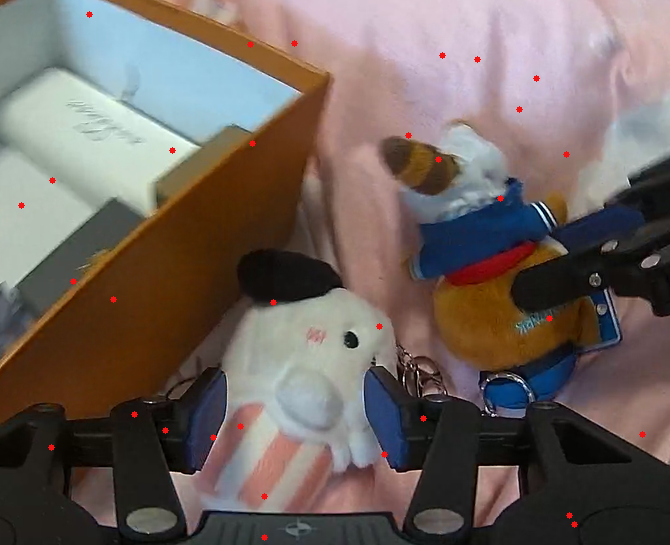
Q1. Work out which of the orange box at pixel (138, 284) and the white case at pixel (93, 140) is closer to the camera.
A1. orange box

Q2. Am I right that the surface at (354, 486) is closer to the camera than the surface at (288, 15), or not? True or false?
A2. true

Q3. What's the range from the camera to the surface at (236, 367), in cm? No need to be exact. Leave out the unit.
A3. 19

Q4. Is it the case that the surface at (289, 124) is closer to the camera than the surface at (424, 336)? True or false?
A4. true

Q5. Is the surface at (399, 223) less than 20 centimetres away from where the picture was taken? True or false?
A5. false

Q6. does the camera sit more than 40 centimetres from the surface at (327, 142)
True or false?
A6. false

